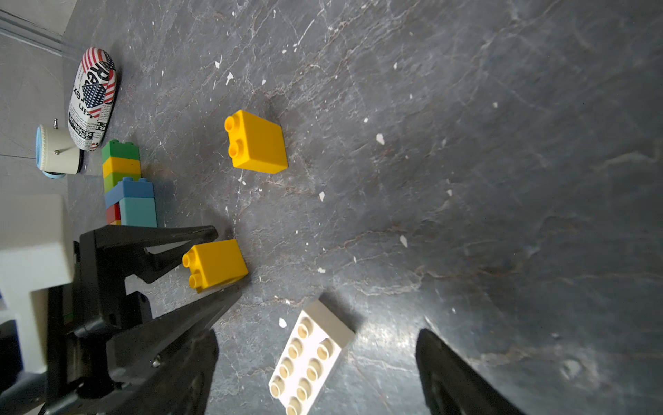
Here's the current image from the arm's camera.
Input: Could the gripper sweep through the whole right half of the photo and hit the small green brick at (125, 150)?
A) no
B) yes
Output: A)
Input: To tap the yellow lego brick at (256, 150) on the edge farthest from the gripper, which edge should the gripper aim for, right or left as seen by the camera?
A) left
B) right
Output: A)
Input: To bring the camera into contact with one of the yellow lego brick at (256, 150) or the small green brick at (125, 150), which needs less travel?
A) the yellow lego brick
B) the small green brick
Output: A)
